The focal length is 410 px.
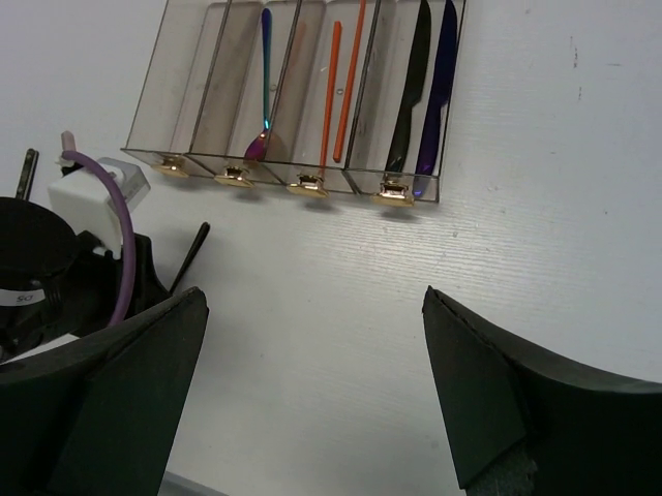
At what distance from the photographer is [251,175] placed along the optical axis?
0.408m

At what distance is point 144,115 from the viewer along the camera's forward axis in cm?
43.7

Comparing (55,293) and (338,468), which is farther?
(338,468)

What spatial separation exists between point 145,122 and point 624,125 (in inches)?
18.56

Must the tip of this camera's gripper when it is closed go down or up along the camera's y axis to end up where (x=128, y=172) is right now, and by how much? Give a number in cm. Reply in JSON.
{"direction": "up", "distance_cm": 8.0}

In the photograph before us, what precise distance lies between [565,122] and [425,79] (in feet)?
0.451

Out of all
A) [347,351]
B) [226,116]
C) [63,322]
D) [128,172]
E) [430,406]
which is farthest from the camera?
[226,116]

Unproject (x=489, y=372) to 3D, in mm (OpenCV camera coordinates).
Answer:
(35, 26, 90)

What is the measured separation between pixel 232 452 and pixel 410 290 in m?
0.231

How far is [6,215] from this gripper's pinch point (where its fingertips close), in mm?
196

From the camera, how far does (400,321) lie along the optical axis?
371mm

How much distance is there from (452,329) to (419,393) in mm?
263

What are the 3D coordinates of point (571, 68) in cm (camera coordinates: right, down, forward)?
(22.4, -17.3, 37.4)

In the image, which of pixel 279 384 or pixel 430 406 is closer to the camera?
pixel 430 406

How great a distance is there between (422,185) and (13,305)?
297 millimetres

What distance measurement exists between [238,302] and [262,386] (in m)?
0.088

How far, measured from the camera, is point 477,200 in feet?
1.225

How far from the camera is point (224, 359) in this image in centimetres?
40.9

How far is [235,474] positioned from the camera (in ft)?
1.260

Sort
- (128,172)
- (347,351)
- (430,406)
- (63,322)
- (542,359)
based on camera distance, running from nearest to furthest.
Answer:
(542,359)
(63,322)
(128,172)
(430,406)
(347,351)

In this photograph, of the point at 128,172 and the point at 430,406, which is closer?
the point at 128,172

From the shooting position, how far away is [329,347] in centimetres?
38.4

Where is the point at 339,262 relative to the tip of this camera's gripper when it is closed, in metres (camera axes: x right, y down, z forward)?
(0.015, -0.008, 0.247)

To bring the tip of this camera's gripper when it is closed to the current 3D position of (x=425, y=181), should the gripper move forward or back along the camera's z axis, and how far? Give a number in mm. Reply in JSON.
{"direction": "forward", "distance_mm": 183}

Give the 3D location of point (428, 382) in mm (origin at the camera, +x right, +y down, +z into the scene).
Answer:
(86, 113, 355)

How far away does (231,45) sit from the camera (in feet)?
1.571

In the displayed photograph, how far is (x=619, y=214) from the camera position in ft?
1.116
